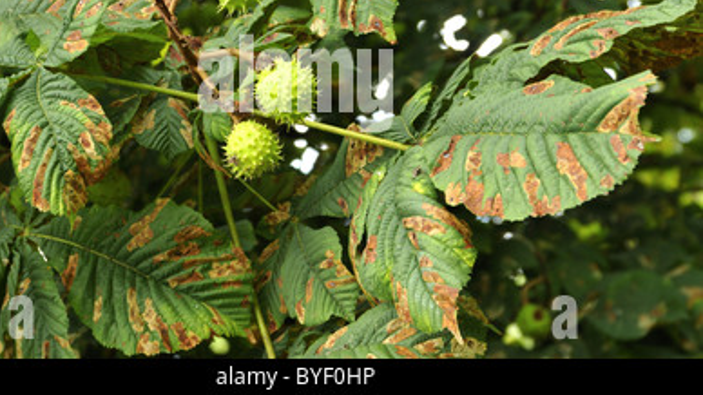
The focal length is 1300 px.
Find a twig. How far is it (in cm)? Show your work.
Location: (238, 245)
Opposite edges: (207, 134), (272, 357)
Size in the image = √((272 - 207)² + (357 - 134)²) = 232 px
Real size ≈ 15.4 cm
Distance = focal length × real size / size in the image = 1300 × 15.4 / 232 = 86.3 cm
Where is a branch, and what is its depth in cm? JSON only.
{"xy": [173, 28], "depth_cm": 80.0}
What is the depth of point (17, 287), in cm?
85.3
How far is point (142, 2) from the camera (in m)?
0.82
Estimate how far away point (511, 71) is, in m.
0.77
